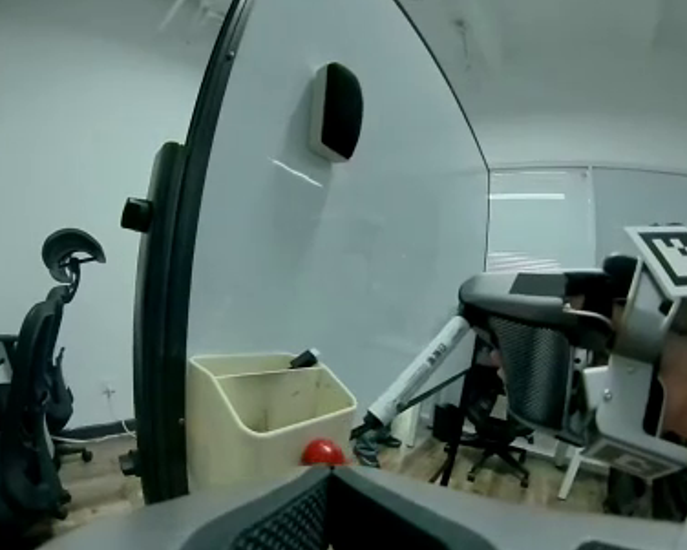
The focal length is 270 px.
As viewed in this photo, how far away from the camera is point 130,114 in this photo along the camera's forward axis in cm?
146.1

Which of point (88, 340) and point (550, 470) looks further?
point (550, 470)

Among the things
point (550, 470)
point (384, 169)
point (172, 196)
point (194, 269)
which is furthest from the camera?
point (550, 470)

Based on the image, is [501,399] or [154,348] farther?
[501,399]

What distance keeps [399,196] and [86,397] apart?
2.074 metres

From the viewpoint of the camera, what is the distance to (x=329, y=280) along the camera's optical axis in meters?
0.342

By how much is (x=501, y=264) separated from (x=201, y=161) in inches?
98.33

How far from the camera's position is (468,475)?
1.433 metres

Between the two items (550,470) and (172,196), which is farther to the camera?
(550,470)

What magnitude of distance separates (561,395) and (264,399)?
226 mm

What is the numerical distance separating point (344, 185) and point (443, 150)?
44.3 centimetres

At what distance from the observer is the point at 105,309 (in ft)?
4.547

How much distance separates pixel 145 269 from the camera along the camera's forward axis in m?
0.172

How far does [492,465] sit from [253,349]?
2172 mm

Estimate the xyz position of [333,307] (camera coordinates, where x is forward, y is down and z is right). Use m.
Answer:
(0.349, 0.041, -0.013)

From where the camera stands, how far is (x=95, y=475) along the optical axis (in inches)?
35.63

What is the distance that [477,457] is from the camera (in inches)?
65.81

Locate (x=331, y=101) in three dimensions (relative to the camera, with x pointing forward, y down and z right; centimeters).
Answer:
(29.3, -19.4, -1.1)

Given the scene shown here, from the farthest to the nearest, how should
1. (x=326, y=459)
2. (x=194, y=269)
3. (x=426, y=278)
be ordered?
(x=426, y=278) → (x=194, y=269) → (x=326, y=459)

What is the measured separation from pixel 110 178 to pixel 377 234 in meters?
1.861

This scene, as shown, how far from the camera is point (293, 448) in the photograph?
0.526 ft

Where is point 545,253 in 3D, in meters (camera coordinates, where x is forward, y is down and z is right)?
(2.038, -0.236, 1.647)

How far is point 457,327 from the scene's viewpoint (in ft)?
0.642
